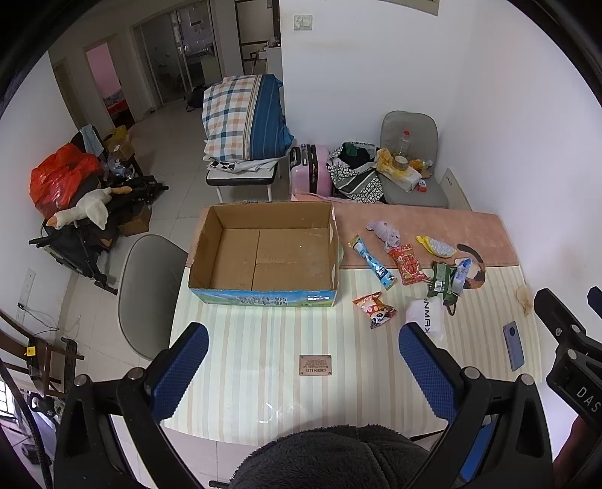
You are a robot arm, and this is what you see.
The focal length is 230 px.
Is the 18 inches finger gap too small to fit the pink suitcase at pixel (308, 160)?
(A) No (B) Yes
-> (A) No
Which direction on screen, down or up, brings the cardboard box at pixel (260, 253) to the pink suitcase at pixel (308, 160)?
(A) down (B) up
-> (B) up
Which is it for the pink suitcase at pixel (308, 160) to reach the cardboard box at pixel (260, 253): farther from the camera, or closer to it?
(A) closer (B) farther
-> (A) closer
